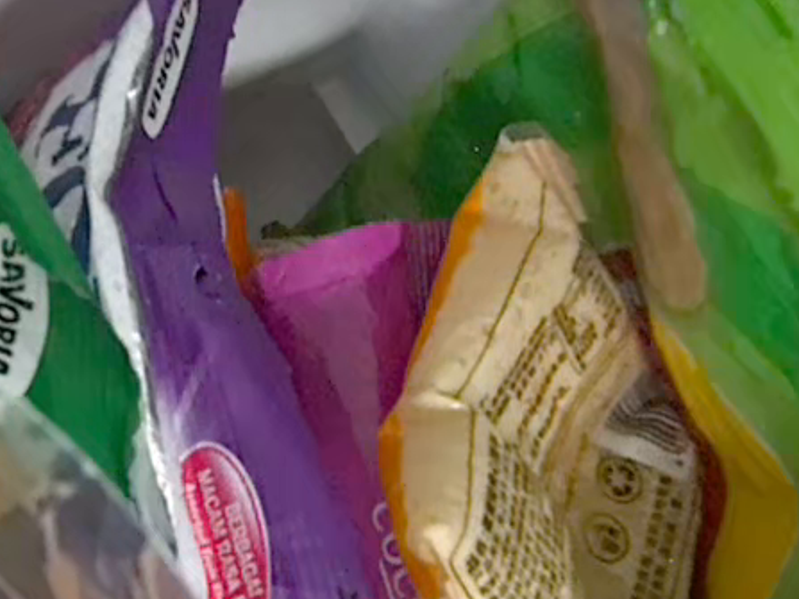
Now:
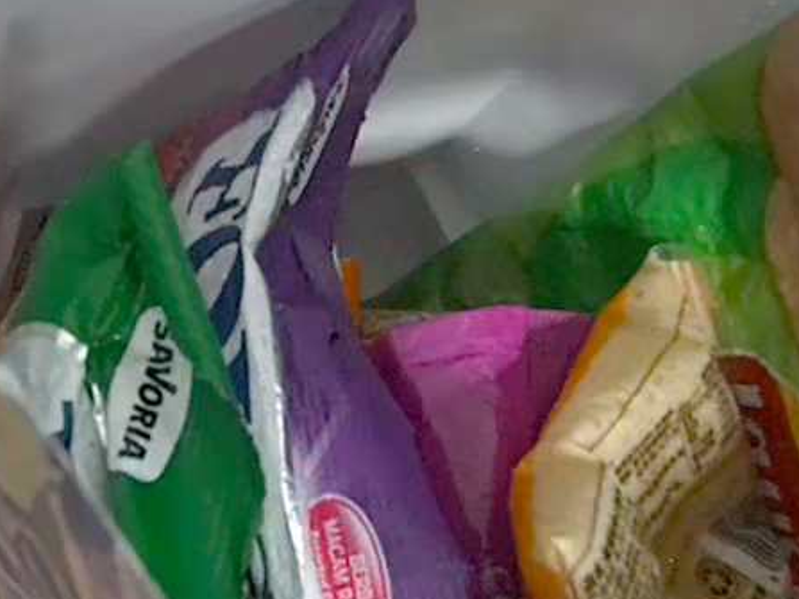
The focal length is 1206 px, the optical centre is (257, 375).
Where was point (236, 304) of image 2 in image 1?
[88, 249]
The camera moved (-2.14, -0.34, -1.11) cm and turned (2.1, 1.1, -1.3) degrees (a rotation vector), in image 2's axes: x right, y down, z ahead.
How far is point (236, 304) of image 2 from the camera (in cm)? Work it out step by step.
In image 1: (88, 249)
Lens distortion: small, but non-square pixels can throw off triangulation
Depth ≈ 17.8 cm
